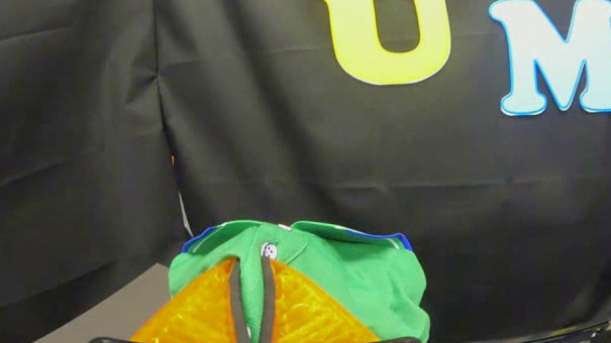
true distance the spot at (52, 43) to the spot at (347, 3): 72.2 cm
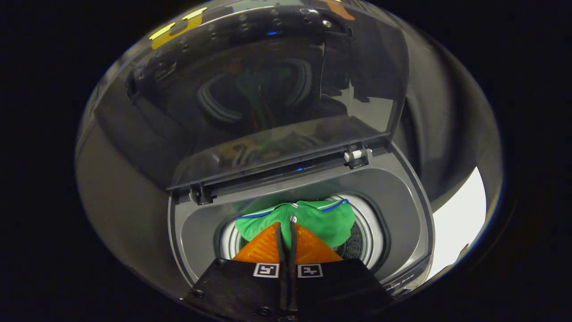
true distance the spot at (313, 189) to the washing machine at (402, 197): 14.1 cm
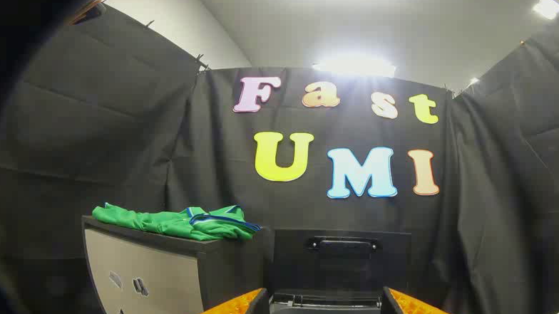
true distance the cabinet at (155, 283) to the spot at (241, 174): 91.1 cm
